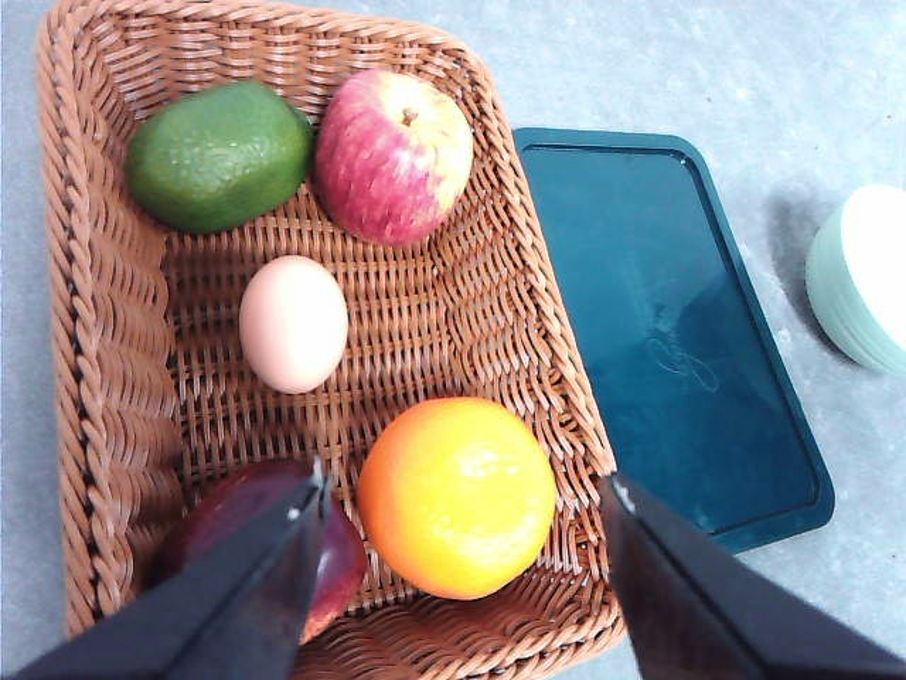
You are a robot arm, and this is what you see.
- Shove the pale egg near 293,319 away from the orange near 457,492: does it go left or right in this picture?
(a) left
(b) right
- a
- With x increasing toward the image's left edge, which of the pale egg near 293,319 or the orange near 457,492 has the smaller x?
(a) the pale egg
(b) the orange
- b
